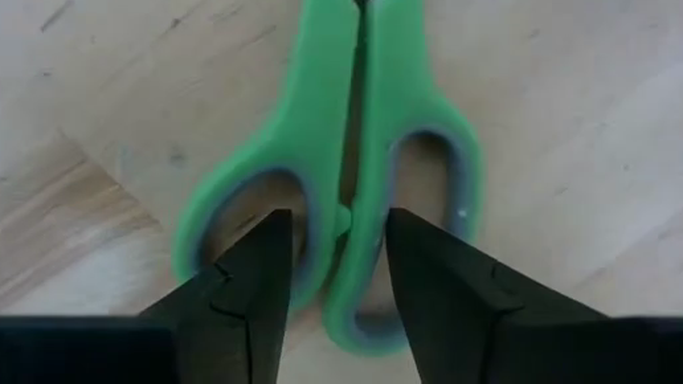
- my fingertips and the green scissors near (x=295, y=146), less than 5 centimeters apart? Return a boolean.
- True
